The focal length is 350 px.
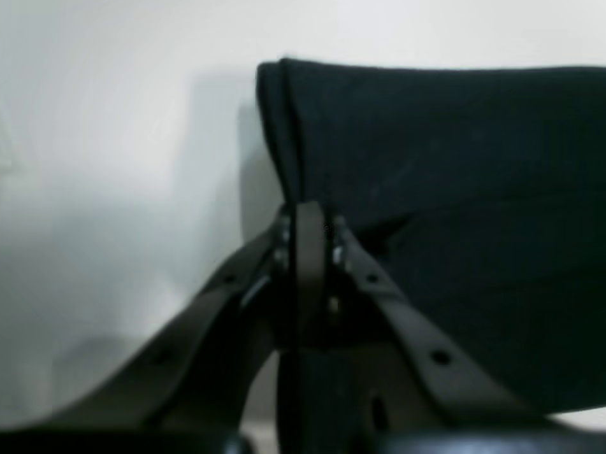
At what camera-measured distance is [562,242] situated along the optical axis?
158 millimetres

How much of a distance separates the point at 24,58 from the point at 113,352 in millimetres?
149

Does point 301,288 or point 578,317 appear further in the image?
point 578,317

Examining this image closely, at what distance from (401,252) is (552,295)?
0.242ft

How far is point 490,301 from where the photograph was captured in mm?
154

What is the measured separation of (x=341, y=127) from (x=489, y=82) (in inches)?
2.97

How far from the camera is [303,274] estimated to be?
0.102 meters

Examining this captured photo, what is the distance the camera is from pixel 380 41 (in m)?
0.173

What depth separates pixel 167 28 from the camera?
0.171 metres

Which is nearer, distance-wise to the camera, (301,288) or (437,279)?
(301,288)

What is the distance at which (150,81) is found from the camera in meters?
0.169

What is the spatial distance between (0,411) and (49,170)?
0.114m

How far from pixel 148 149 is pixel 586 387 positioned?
0.752 feet

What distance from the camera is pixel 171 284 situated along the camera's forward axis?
0.530 ft

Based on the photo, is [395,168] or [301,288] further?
[395,168]

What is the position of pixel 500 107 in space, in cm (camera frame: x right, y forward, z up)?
(9.1, 15.9, 5.5)

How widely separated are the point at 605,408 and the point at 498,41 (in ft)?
0.596

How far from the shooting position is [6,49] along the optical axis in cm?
16.9

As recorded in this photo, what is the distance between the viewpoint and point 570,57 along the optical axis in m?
0.175

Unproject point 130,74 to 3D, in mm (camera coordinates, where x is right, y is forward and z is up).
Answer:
(-84, 169, 75)

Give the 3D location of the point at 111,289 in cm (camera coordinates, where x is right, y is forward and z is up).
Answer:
(-8.9, 16.1, -2.9)
